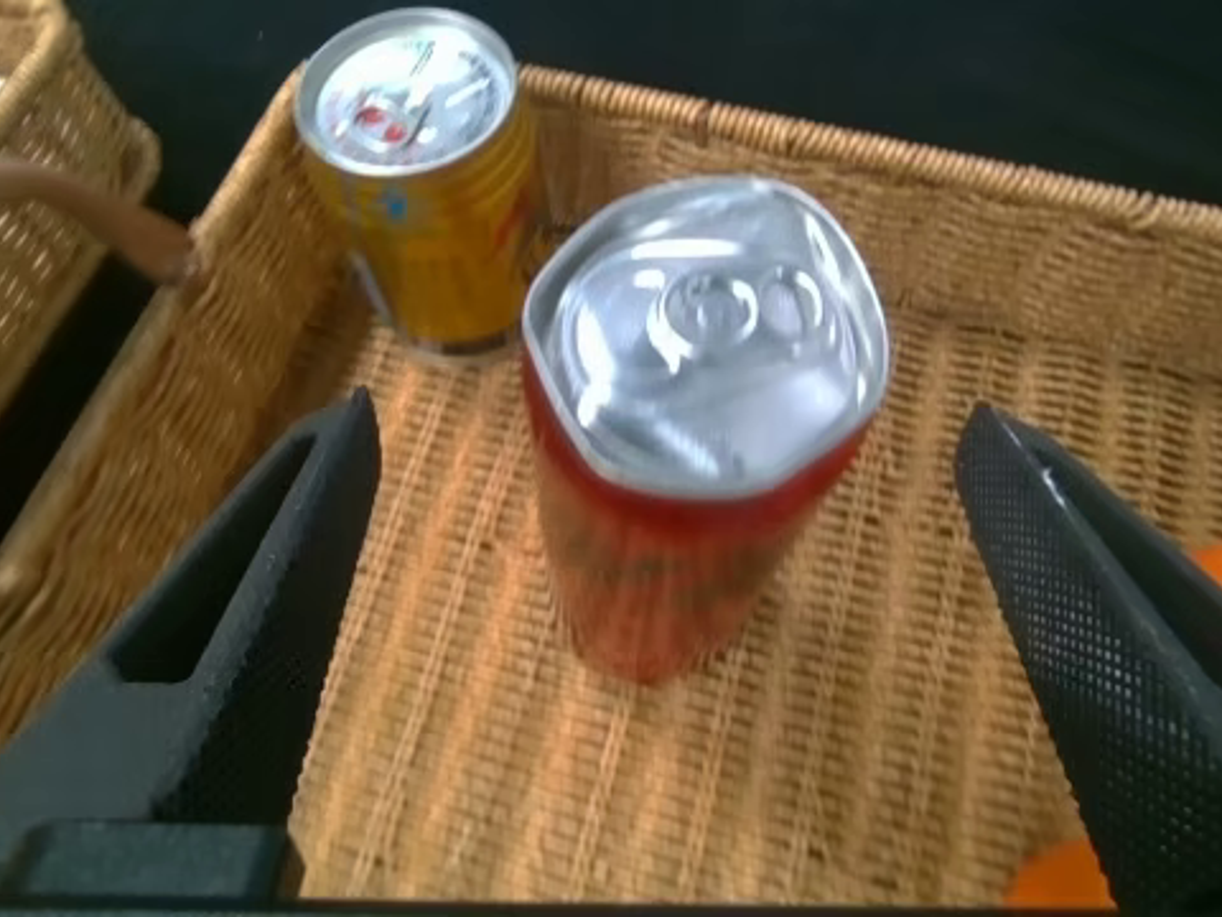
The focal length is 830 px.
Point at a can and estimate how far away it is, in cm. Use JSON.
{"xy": [416, 123], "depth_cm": 21.9}
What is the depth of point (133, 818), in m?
0.07
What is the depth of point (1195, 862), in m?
0.07
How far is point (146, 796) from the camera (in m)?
0.07
